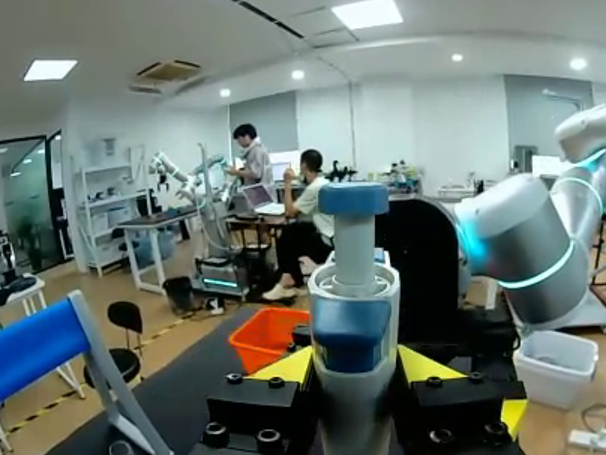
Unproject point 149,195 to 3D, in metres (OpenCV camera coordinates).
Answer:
(-2.494, -0.498, 4.696)

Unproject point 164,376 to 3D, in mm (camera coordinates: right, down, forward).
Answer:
(-306, 309, 580)

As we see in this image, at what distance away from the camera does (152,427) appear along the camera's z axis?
14.14 inches

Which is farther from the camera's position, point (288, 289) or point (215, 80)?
point (215, 80)

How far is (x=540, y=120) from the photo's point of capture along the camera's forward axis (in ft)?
12.707

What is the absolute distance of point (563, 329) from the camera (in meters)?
1.544

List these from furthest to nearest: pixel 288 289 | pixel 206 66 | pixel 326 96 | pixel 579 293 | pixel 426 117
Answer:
pixel 326 96 → pixel 426 117 → pixel 206 66 → pixel 288 289 → pixel 579 293

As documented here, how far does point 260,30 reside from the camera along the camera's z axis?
9.532 ft

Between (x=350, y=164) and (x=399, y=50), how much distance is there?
7.708 ft

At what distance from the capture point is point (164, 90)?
448.9 centimetres

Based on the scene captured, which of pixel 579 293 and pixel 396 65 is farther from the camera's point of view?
pixel 396 65

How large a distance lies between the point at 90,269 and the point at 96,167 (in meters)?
1.496

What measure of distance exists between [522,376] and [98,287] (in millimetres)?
4232

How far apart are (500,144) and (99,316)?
5.838 m

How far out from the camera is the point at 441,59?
3703 millimetres

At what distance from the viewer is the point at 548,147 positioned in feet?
12.807

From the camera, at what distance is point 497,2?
6.421 feet

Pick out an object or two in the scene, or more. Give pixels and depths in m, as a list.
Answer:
- pipette [351,412]: 0.090 m
